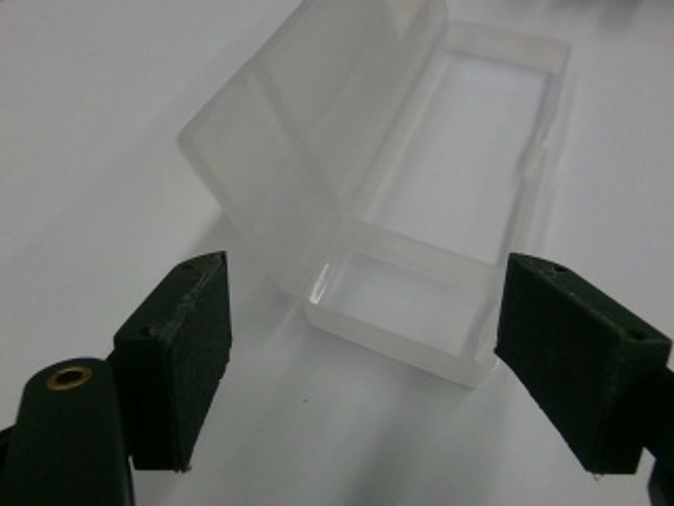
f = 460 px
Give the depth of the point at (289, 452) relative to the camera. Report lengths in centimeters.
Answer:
15.9 centimeters from the camera.
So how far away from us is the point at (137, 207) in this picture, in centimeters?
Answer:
The depth is 22.2 centimeters.
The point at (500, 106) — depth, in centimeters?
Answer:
Maybe 26.4 centimeters.
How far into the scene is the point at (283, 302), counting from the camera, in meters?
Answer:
0.193 meters or so.
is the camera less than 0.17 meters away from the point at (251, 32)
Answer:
No.
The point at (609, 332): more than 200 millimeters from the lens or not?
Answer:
No.
